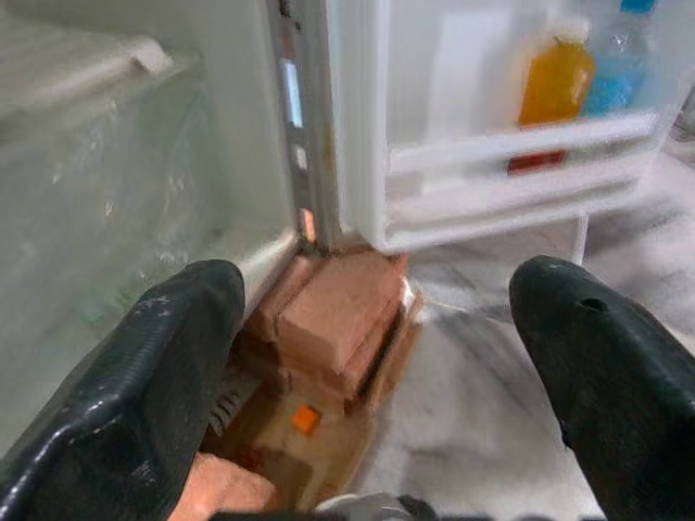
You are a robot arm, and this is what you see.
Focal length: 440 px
From this vantage point, how far off is pixel 611,482?
1) 0.12 m
2) 0.07 m
Answer: 2)
So how far away from us is pixel 647,112 in this picture?
1) 0.44 m
2) 1.36 m
3) 0.77 m
4) 2.38 m
Answer: 1)
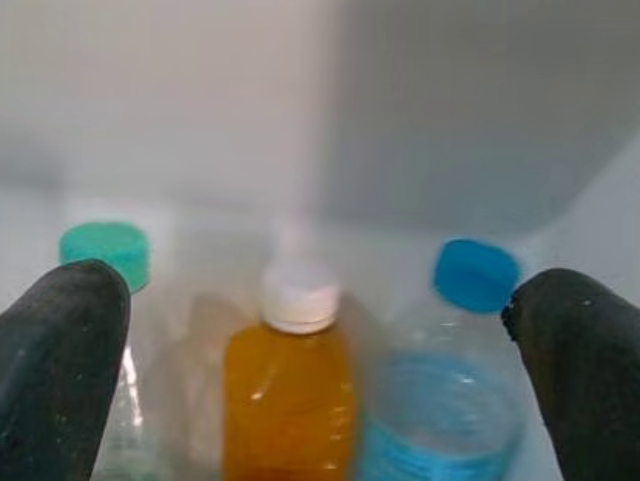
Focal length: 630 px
From this vantage point, how far off is pixel 60,282?
1) 0.08 m
2) 0.12 m
Answer: 1)
So how far away from us is pixel 57,441 in this picture? No need to be exact.
Answer: 0.07 m.
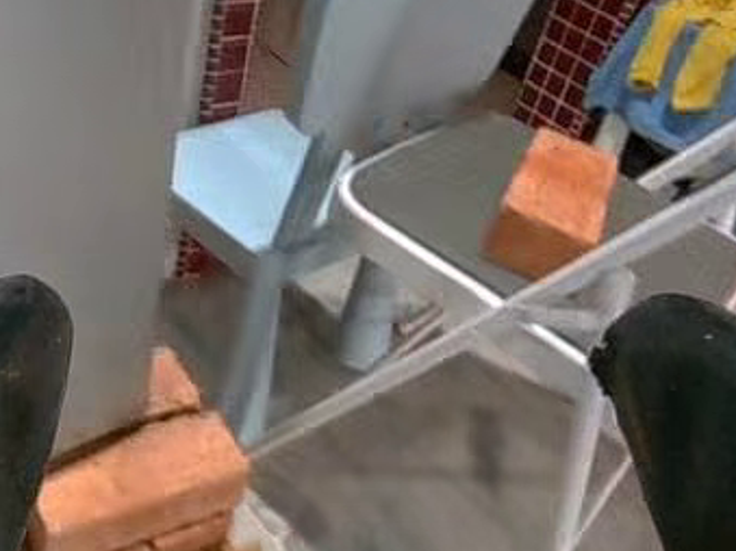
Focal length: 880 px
From this vantage point, how far off is pixel 328,549?
1) 0.52 m
2) 1.04 m
Answer: 2)
So how far away from us is pixel 409,22 in this picture?
1) 0.16 m
2) 0.49 m
3) 0.28 m
4) 0.87 m
Answer: 4)
